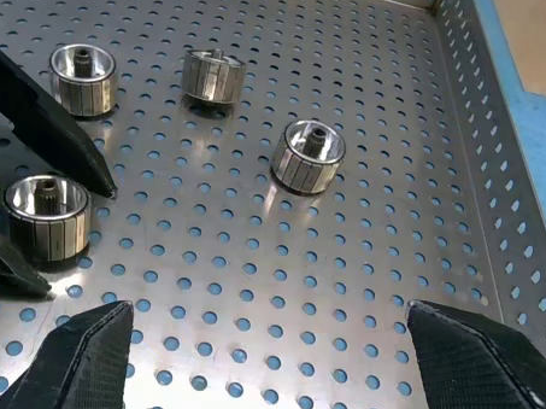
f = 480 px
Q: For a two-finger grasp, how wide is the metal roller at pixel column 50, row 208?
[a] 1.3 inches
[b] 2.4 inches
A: a
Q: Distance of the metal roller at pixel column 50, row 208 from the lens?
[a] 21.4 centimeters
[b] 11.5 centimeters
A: a
